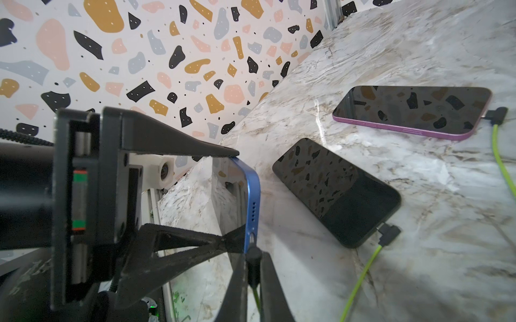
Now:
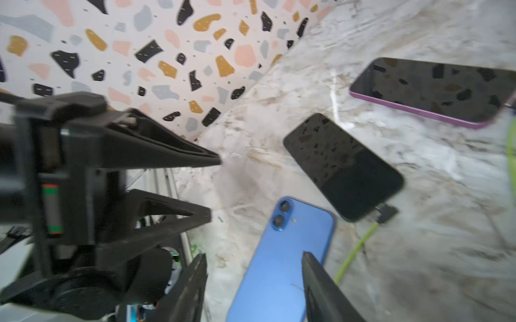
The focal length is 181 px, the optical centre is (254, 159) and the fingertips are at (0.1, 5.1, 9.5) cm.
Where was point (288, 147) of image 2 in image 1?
[278, 173]
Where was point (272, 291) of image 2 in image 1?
out of view
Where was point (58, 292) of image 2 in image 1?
out of view
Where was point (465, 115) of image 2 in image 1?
[446, 129]
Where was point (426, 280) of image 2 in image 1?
[447, 311]
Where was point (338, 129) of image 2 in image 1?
[327, 152]
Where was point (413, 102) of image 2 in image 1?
[395, 121]
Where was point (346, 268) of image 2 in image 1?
[352, 305]
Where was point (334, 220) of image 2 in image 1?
[333, 248]
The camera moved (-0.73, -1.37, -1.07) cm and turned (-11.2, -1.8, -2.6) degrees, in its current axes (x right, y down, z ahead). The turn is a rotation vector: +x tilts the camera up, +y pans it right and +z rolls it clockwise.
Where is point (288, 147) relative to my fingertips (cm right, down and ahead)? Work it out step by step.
Match in image 1: (278, 173)
Lens distortion: small
With the camera's turn undone = (278, 173) rotated by (11.2, 1.8, 2.6) degrees = (284, 139)
Shift in y = 139 - 147 = -8 px, too small to triangulate
Estimated depth ≈ 26.8 cm
Right of the camera = (x - centre x) × depth / focal length = (288 - 254) × 26.8 / 181 = 5.0 cm
Down from the camera = (y - centre y) × depth / focal length = (147 - 159) × 26.8 / 181 = -1.8 cm
From the fingertips = (right, down, depth) - fingertips = (5.0, -1.8, 26.8) - (0.1, 5.1, 9.5) = (4.9, -6.9, 17.3) cm
Between the fingers? no
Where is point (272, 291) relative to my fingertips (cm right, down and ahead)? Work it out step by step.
Match in image 1: out of view, so can't triangulate
Estimated depth ≈ 18.7 cm
Right of the camera ≈ 1.8 cm
Down from the camera ≈ 12.7 cm
From the fingertips = (right, down, depth) - fingertips = (1.8, 12.7, 18.7) - (0.1, 5.1, 9.5) = (1.7, 7.6, 9.2) cm
Between the fingers? no
